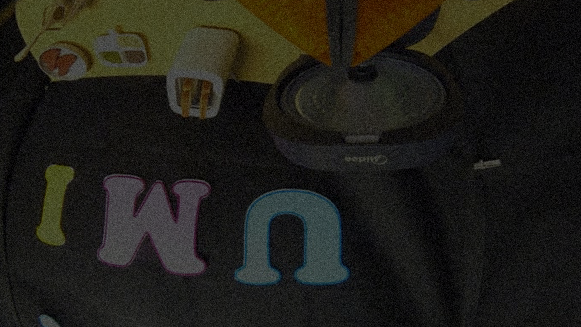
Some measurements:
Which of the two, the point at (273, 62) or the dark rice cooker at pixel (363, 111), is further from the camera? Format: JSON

{"value": "point at (273, 62)"}

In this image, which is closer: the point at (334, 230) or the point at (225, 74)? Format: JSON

{"value": "point at (225, 74)"}

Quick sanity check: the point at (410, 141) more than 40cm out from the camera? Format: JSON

{"value": false}

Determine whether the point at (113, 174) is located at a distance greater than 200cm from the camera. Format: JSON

{"value": false}

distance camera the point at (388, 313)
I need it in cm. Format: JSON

{"value_cm": 74}

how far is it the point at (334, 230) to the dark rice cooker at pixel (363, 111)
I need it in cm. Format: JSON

{"value_cm": 58}

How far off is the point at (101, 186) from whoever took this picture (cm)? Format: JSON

{"value_cm": 71}

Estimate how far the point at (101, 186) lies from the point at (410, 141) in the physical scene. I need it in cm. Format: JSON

{"value_cm": 87}

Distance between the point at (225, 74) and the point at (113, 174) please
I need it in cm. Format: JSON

{"value_cm": 51}

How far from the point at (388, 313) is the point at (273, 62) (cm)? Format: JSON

{"value_cm": 96}

